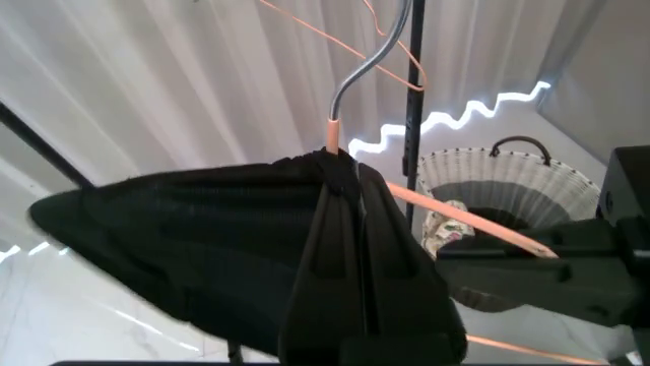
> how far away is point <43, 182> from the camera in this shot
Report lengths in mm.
1261 mm
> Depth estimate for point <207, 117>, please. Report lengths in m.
1.270 m
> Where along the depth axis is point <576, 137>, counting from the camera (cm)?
148.9 cm
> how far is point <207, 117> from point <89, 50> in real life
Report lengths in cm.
41.4 cm
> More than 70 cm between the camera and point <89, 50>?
Yep
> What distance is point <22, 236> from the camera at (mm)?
1441 mm
